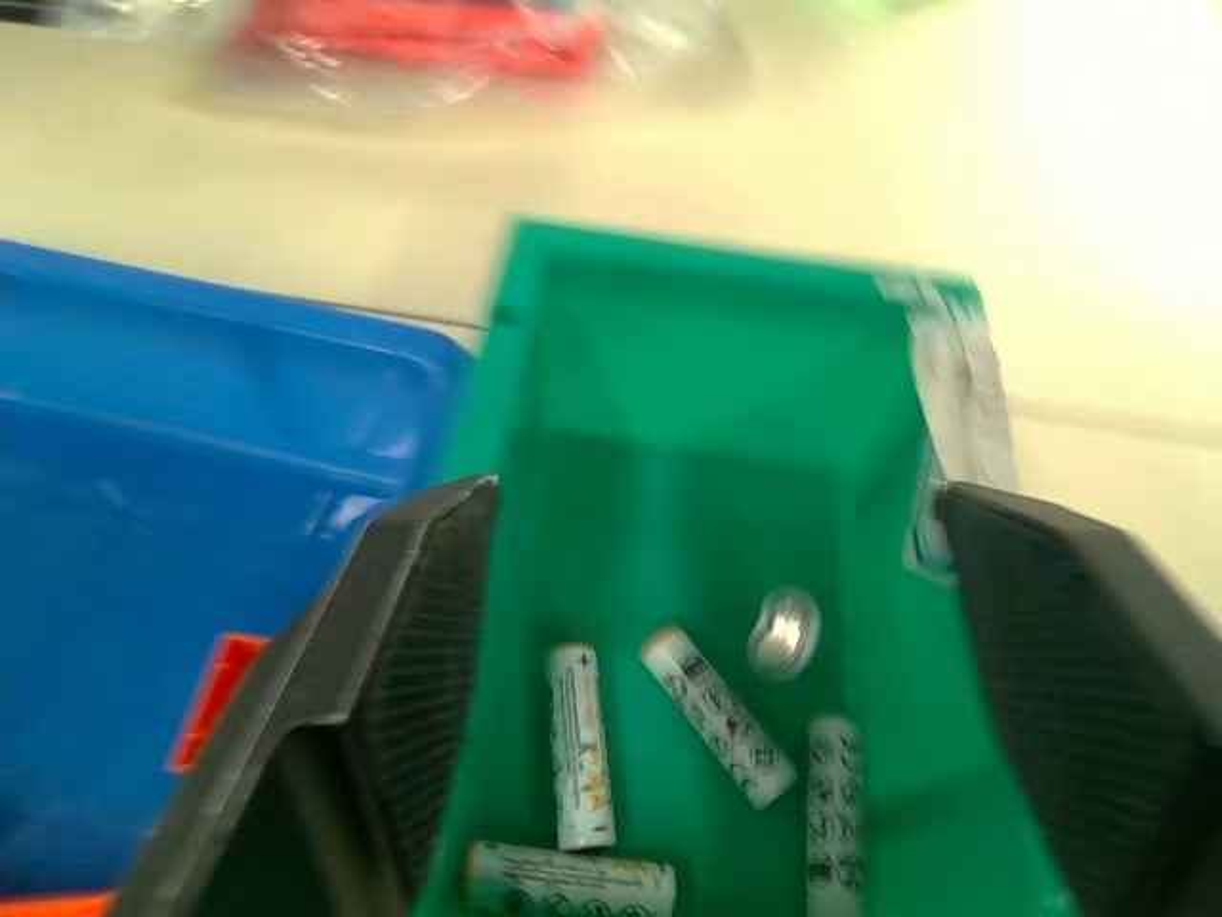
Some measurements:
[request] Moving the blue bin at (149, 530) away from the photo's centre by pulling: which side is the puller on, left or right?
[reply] left
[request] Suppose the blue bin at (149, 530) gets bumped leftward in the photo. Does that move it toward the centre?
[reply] no
